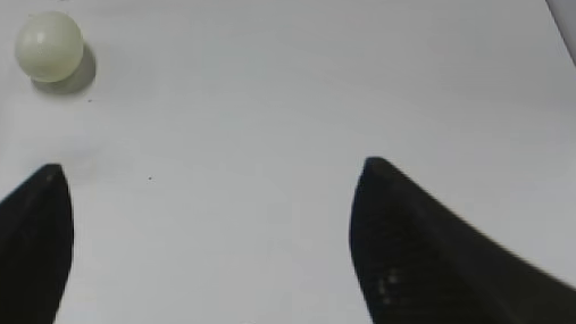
**How far must I push the gripper forward so the fingertips line up with the egg at (49, 46), in centimetres? Just the number.**
26.9

**Which way is the egg at (49, 46) from the fingertips, left or right, and how far, in centimetres?**
left by 11.1

